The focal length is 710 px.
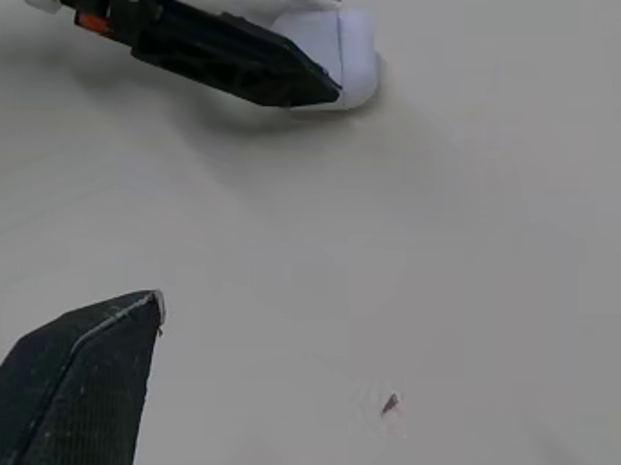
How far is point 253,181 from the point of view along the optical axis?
25.8cm

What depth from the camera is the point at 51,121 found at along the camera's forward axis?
279 millimetres

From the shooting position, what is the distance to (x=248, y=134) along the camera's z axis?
0.271 meters

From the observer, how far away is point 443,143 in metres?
0.264

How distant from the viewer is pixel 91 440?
77 millimetres

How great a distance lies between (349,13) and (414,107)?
1.84 inches

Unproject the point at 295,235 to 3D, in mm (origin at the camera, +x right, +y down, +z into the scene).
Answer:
(-5, 1, 242)

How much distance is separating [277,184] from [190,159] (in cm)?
3.5

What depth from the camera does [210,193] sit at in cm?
25.5

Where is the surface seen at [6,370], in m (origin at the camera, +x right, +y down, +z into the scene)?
(-0.031, 0.014, 0.075)

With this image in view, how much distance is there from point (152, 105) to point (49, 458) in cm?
22.9

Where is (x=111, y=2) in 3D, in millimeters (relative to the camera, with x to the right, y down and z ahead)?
(-68, -79, 247)

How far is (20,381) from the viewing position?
0.237ft

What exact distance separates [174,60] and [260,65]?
3.2 centimetres

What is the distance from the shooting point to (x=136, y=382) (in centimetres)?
9.3

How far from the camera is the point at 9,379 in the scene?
7.3cm
